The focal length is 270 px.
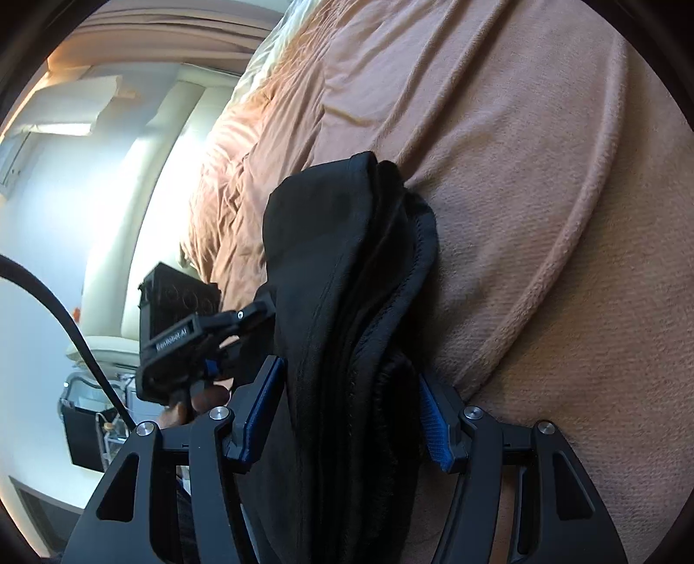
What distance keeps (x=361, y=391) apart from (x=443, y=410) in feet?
0.092

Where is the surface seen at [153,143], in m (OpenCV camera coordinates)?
(-0.910, -0.740, 0.951)

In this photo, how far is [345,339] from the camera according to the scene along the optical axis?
3.89 inches

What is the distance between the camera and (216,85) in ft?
3.679

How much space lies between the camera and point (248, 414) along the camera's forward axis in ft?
0.258

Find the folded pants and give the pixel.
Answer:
(347,269)

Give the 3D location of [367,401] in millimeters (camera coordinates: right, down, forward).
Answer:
(8, 34, 90)

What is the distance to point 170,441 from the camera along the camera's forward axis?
0.066 metres

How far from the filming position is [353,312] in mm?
100

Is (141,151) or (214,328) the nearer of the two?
(214,328)

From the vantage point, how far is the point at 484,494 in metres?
0.046

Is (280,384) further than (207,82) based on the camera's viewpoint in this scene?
No

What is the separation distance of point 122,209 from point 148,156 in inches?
11.46

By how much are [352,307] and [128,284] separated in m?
1.129

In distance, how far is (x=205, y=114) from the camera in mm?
1097

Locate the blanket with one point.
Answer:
(541, 173)

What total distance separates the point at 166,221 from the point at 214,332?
3.555 feet

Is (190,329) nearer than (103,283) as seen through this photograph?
Yes

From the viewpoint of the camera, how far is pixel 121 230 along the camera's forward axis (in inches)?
33.32
